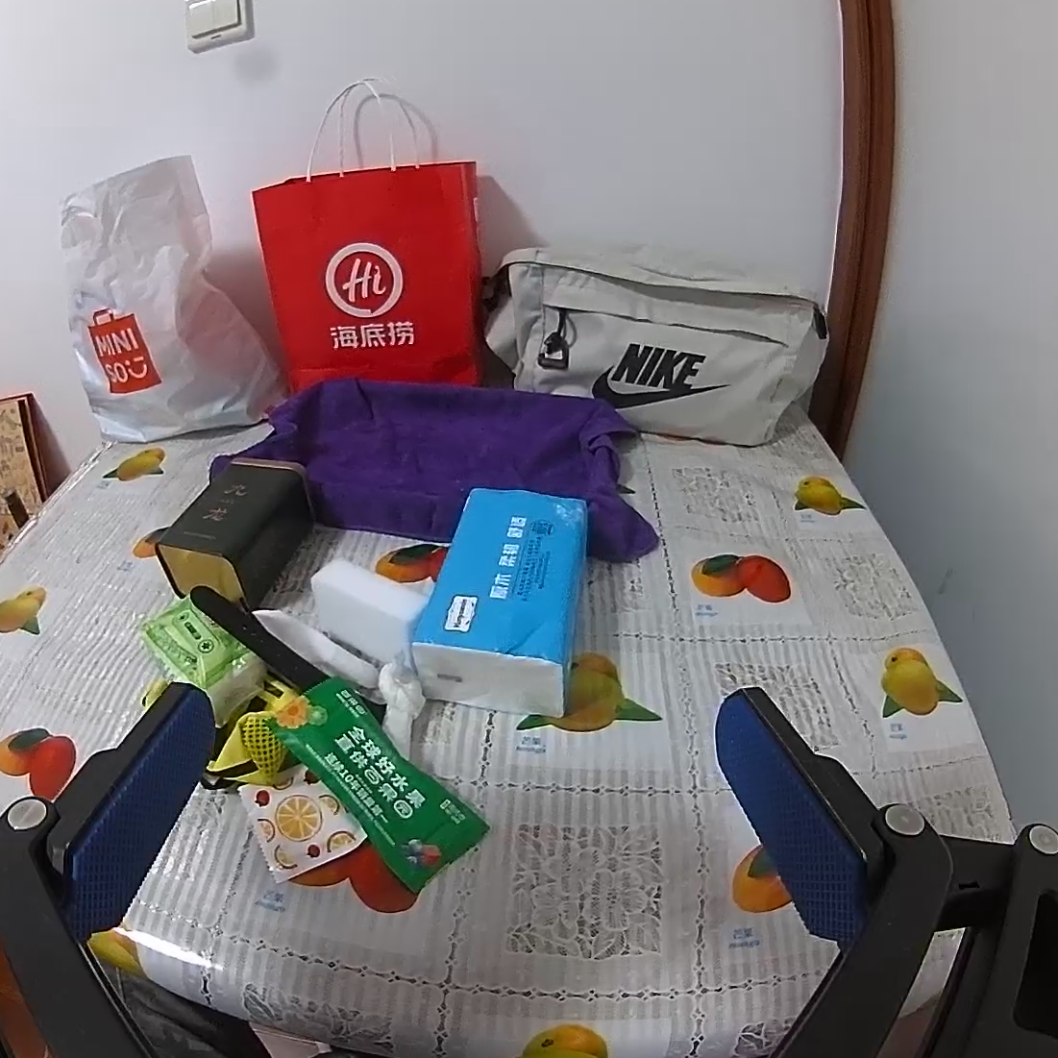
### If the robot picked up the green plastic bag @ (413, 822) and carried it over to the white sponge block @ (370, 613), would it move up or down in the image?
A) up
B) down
A

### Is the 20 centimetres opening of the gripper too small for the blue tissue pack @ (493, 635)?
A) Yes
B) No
B

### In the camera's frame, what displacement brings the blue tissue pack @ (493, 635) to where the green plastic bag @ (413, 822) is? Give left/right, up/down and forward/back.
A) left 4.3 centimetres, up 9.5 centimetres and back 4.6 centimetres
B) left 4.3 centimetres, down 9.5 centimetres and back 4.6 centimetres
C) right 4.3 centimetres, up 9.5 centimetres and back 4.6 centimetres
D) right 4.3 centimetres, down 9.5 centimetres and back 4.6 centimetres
B

